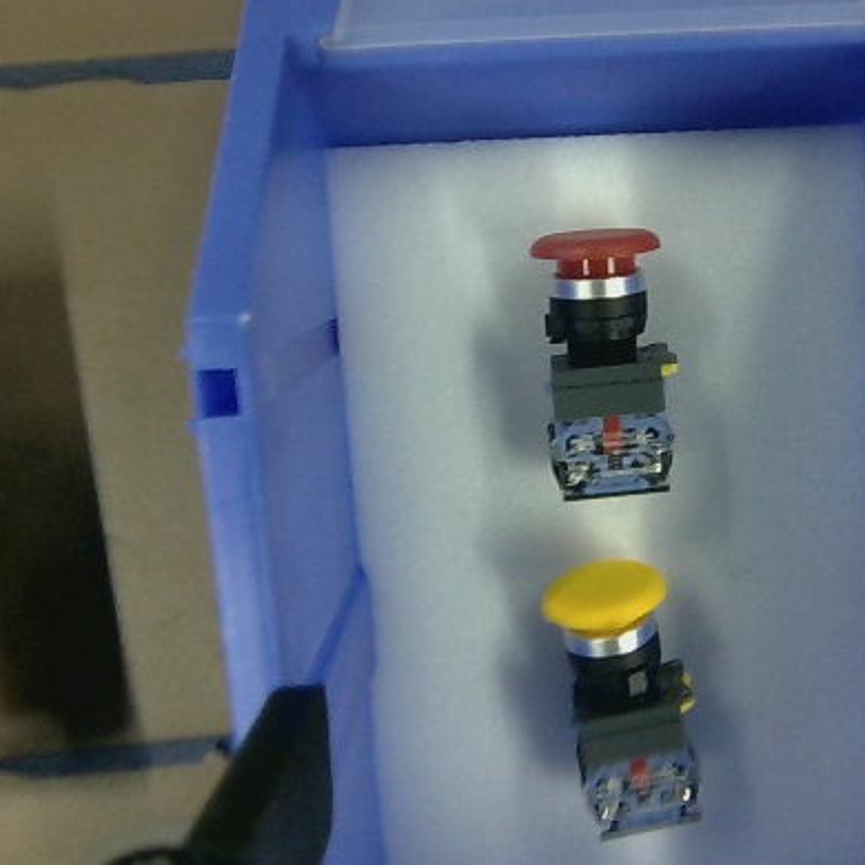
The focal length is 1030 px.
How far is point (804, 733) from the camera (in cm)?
34.6
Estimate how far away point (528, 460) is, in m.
0.332
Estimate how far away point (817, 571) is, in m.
0.340
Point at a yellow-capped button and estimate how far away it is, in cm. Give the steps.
Position in the image: (597, 599)
Endpoints: (542, 609), (664, 589)
Span in pixels = √((664 - 542)² + (609 - 589)²) = 124 px
True span ≈ 3.8 cm
Distance from the camera = focal length · true span / span in pixels = 1030 · 3.8 / 124 = 31.6 cm
